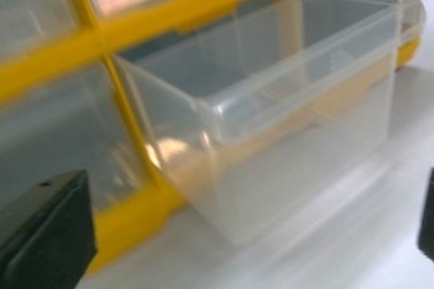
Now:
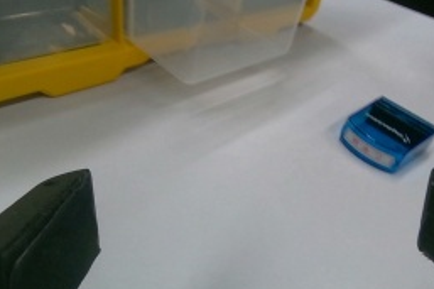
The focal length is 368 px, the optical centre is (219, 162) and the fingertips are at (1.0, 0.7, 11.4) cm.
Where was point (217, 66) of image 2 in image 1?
[277, 207]
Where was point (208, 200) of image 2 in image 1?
out of view
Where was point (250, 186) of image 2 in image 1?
out of view
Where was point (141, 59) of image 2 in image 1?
[182, 200]
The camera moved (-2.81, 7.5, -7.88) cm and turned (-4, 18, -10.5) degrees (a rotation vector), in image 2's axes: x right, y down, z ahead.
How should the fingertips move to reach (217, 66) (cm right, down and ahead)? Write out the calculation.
Same point in image 1: (277, 207)
Lens distortion: small
Corrected for the turn = (277, 207) rotated by (4, -18, 10.5) degrees = (154, 180)
Parallax in y = 180 - 66 = 114 px
Pixels from centre = 180 - 162 = 18 px
Depth = (focal length × move down - pixels from centre × move ahead) / parallax = (368 × 7.5 - 18 × (-7.88)) / 114 = (2760 - (-141.84)) / 114 = 2901.84 / 114 = 25.5 cm
Right of the camera = (x - centre x) × depth / focal length = (217 - 219) × 25.5 / 368 = -0.1 cm
Down from the camera = (y - centre y) × depth / focal length = (66 - 162) × 25.5 / 368 = -6.7 cm
Offset = (right, down, depth) - fingertips = (-0.1, -6.7, 25.5) - (1.0, 0.7, 11.4) = (-1.1, -7.4, 14.1) cm
Would closing now pinch that exact spot? no
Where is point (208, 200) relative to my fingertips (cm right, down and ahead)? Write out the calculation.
Same point in image 1: out of view, so can't triangulate
Depth by eye ≈ 20.9 cm
Right of the camera = (x - centre x) × depth / focal length = (208 - 219) × 20.9 / 368 = -0.6 cm
Down from the camera = (y - centre y) × depth / focal length = (200 - 162) × 20.9 / 368 = 2.2 cm
Offset = (right, down, depth) - fingertips = (-0.6, 2.2, 20.9) - (1.0, 0.7, 11.4) = (-1.6, 1.5, 9.5) cm
Would closing now pinch that exact spot? no
